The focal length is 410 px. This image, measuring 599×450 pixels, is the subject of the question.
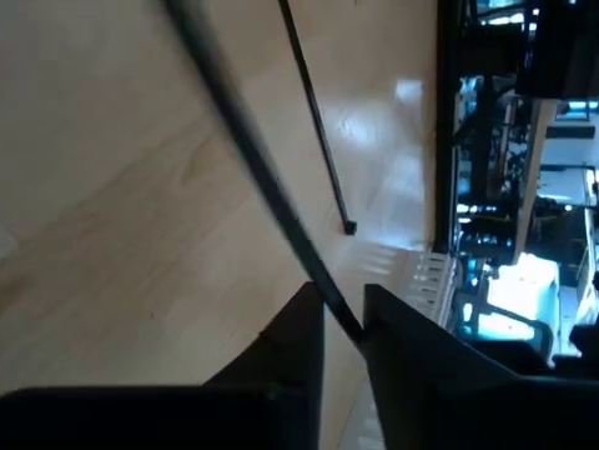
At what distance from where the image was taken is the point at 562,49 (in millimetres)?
414

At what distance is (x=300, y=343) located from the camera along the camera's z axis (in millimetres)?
70

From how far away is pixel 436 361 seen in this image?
0.06m

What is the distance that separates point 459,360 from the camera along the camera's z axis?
0.210 feet

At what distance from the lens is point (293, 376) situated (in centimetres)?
6.0

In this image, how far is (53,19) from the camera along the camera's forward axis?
0.11 m

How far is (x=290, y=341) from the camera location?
7.1 cm

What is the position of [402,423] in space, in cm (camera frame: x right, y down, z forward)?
(1.8, 3.5, 7.2)

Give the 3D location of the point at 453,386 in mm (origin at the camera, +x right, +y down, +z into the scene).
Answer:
(21, 22, 55)

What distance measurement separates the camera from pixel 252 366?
65mm

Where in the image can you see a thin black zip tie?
[260,175]
